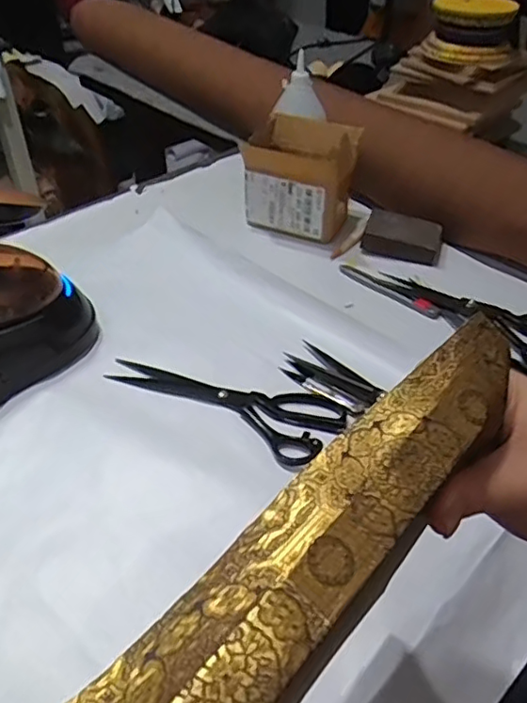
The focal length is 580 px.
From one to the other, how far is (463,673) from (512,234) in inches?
21.28

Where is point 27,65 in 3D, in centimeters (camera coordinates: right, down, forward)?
(-79.9, -97.0, 201.9)

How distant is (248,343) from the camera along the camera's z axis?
25.32 inches

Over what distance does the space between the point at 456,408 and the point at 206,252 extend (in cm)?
55.3

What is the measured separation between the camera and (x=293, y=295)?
2.224 feet

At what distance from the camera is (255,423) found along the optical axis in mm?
554

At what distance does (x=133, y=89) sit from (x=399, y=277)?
0.818 meters

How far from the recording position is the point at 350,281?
726mm

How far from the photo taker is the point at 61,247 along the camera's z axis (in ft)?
2.611

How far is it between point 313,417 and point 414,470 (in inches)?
13.28

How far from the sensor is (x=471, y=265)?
2.485 feet

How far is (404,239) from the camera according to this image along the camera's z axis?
75.2 centimetres

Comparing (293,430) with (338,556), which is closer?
(338,556)

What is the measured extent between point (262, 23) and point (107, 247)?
2.530ft

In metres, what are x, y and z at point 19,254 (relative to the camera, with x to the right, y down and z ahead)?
(-0.256, -0.102, 0.622)

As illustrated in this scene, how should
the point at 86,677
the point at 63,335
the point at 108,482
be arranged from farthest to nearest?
the point at 63,335 → the point at 108,482 → the point at 86,677

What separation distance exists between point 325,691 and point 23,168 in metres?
1.709

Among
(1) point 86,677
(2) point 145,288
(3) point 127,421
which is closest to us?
(1) point 86,677

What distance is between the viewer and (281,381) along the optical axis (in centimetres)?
60.3

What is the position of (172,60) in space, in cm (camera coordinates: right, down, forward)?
(-16.7, -53.5, 108.8)

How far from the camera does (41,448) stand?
1.717ft

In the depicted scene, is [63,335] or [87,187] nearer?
[63,335]
